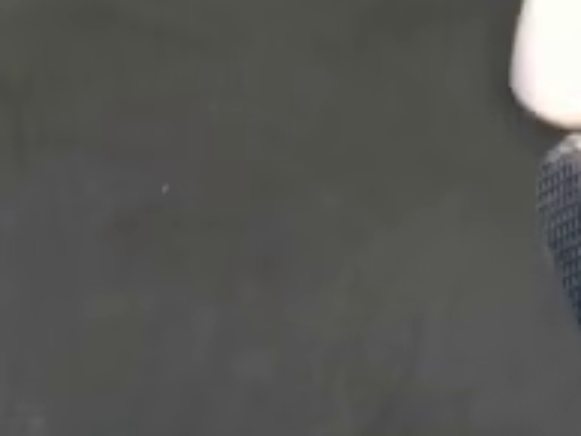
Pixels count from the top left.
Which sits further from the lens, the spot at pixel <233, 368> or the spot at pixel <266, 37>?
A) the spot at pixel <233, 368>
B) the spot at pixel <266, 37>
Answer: B)
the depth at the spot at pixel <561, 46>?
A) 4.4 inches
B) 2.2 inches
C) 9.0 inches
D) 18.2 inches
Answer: D)
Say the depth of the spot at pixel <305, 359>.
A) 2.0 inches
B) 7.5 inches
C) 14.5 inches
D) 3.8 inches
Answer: C)
